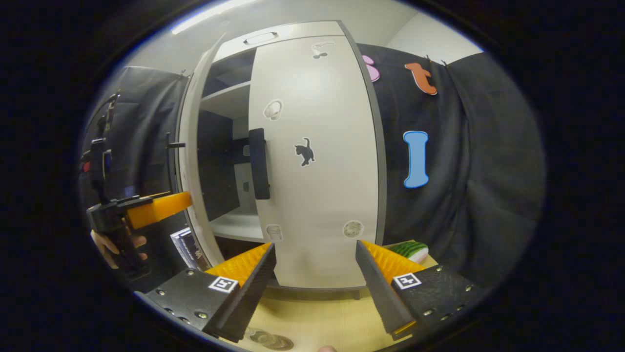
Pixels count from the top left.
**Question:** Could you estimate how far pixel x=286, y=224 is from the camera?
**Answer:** ~0.312 metres.

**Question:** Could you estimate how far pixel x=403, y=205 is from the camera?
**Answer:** ~0.638 metres.

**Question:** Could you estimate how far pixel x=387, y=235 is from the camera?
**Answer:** ~0.676 metres.

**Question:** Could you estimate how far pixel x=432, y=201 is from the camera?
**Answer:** ~0.606 metres.

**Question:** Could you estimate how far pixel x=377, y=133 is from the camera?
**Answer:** ~0.261 metres.

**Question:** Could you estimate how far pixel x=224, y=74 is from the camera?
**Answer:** ~0.386 metres.

